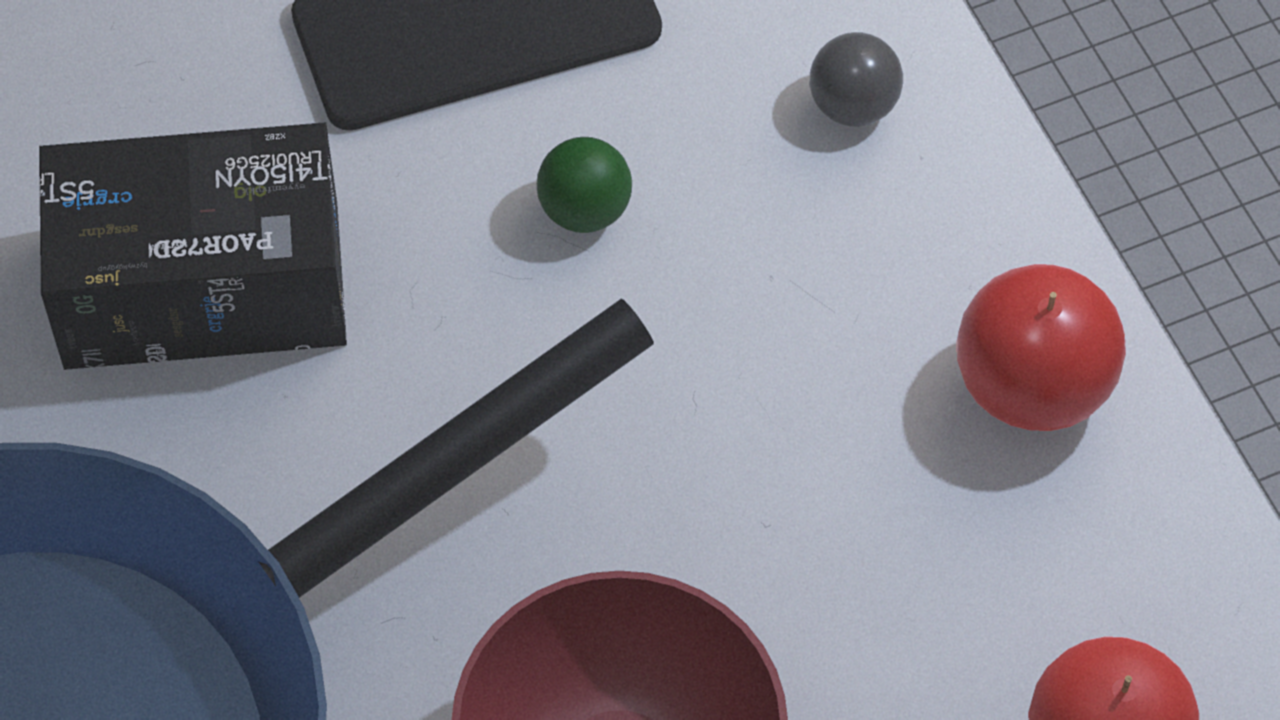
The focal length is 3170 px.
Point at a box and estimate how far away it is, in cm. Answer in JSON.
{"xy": [191, 246], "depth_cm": 124.7}
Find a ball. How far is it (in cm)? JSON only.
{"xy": [856, 79], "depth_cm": 132.0}
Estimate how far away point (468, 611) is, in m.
1.238
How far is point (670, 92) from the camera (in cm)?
136.0
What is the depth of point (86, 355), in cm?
128.1
